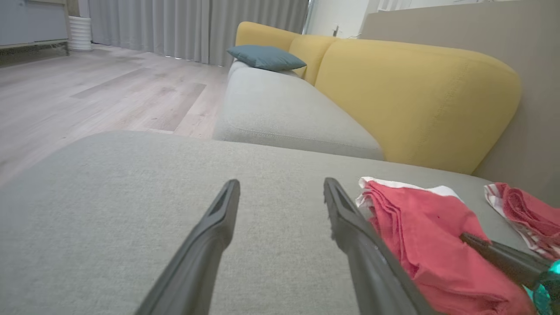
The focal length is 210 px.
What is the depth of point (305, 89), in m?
1.18
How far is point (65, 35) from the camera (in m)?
2.05
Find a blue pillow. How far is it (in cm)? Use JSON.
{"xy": [265, 57], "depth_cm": 154.9}
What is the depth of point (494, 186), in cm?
41.3
